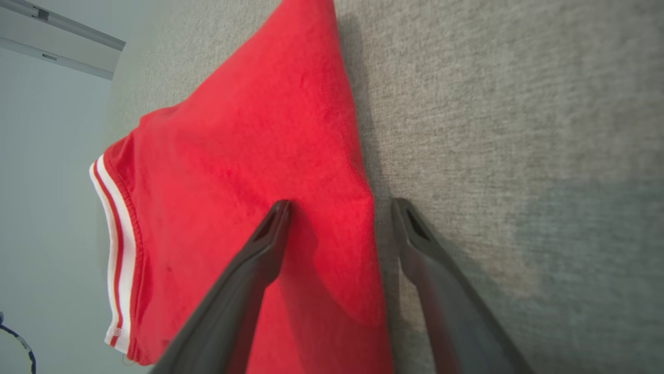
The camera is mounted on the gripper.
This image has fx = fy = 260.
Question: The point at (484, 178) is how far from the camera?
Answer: 8.3cm.

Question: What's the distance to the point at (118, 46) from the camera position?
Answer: 73.6cm.

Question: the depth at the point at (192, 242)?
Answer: 17.4cm.

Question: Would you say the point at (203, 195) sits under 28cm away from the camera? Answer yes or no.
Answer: Yes.

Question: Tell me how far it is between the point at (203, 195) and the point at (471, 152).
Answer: 15.3cm.

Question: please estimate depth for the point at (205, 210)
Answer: 16.4cm.

